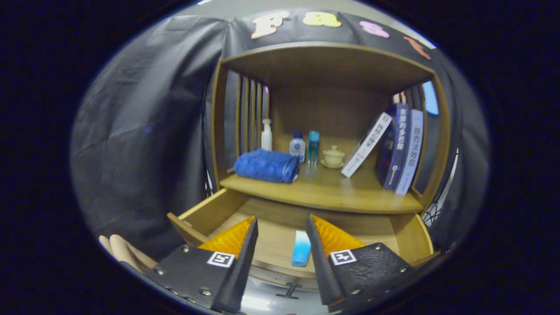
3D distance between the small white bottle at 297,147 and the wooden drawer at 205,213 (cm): 40.8
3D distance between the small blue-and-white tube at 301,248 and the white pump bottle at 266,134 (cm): 45.1
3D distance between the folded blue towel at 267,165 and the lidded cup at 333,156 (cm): 24.1
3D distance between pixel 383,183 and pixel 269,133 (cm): 44.3
